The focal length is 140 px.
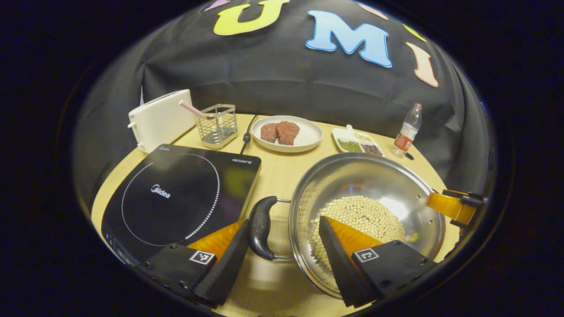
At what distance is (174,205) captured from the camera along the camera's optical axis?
0.149 metres

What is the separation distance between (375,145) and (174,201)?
0.554m

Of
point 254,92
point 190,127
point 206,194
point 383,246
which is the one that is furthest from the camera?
point 254,92

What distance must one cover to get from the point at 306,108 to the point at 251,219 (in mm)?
507

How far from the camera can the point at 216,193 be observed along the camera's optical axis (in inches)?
7.17

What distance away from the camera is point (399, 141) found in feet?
1.170

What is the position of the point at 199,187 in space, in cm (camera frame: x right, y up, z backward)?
(-12.7, -4.6, -18.5)

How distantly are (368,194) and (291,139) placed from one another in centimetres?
25.8

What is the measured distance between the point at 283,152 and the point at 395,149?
0.402 metres

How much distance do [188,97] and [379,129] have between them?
2.625 feet

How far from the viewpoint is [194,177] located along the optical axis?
200 millimetres

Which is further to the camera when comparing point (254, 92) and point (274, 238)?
point (254, 92)

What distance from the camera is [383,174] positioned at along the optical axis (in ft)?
0.746

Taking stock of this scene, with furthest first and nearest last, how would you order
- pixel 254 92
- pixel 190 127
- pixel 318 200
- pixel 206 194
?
pixel 254 92
pixel 190 127
pixel 318 200
pixel 206 194

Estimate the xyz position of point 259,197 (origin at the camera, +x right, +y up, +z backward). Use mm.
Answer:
(-42, -75, -250)

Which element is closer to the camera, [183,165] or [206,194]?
[206,194]

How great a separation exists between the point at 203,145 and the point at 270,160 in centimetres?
21.4

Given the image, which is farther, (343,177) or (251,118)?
(251,118)

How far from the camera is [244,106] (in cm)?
54.1

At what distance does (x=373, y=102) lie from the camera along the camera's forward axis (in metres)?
0.437

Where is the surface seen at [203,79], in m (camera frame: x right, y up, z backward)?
(-0.353, 0.416, -0.452)

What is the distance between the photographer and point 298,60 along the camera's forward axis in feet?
1.290

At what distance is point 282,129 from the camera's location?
1.351ft
